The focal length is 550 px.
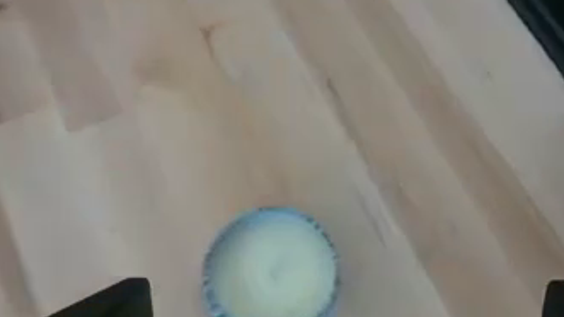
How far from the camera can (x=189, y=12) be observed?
33.7 centimetres

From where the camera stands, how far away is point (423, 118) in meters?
0.316

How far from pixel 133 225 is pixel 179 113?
0.068 meters

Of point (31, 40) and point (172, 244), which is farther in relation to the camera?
point (31, 40)

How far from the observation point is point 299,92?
1.044 ft

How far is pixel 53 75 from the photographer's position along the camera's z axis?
0.313 meters

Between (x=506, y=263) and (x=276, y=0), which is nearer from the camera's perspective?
(x=506, y=263)

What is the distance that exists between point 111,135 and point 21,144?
4.6 centimetres

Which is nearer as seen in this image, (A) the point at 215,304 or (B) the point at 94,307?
(B) the point at 94,307

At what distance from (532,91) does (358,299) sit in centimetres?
16.8

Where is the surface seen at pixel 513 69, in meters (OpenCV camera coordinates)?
(0.141, -0.054, 0.335)

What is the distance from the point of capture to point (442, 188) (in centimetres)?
29.8

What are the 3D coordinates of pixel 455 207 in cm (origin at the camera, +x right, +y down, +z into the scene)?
(9.4, 2.6, 29.3)

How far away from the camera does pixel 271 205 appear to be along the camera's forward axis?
288 millimetres

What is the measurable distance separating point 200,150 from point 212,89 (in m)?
0.038

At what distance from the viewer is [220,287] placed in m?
0.242

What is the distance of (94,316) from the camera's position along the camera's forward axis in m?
0.085

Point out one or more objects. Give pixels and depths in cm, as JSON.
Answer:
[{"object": "low round cup", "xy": [270, 276], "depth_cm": 24.4}]
